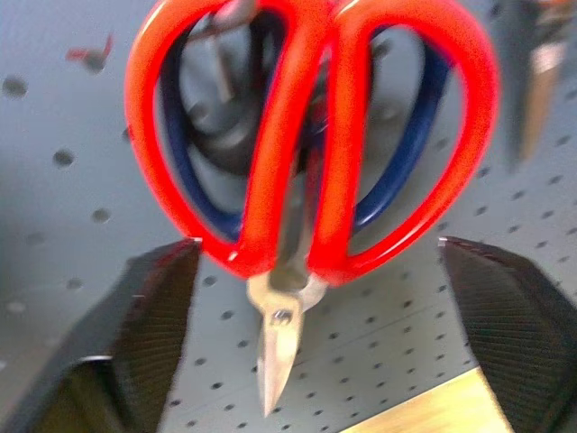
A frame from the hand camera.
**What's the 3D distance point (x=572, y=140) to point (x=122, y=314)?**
Approx. 228 mm.

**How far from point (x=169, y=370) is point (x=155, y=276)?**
Approx. 22 mm.

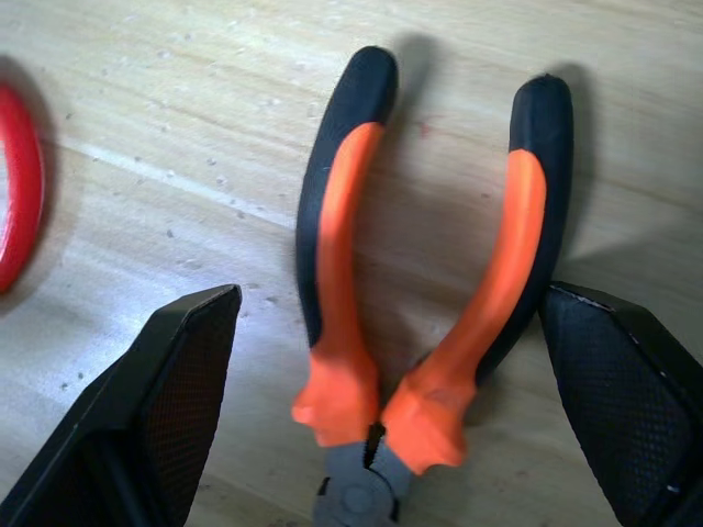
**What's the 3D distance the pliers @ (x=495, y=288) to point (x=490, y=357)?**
Approx. 15 mm.

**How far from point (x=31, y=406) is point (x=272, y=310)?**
Approx. 92 mm.

